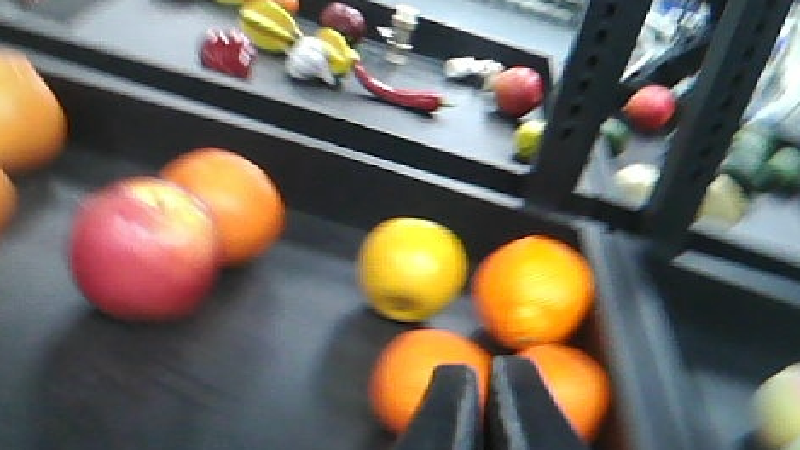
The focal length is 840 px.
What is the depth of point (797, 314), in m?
0.850
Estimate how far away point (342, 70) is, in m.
1.237
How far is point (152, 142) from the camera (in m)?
0.807
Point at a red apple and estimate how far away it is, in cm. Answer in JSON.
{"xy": [145, 251], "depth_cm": 54.6}
